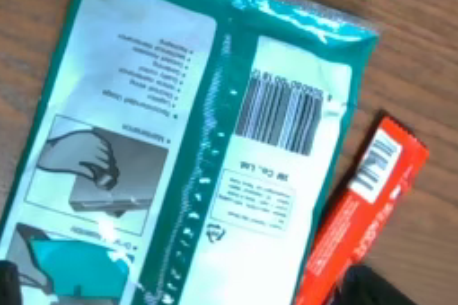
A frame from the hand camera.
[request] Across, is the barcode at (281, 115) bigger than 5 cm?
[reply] No
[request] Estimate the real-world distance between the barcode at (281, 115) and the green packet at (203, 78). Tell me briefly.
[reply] The estimated distance from the green packet at (203, 78) to the barcode at (281, 115) is 3.9 cm.
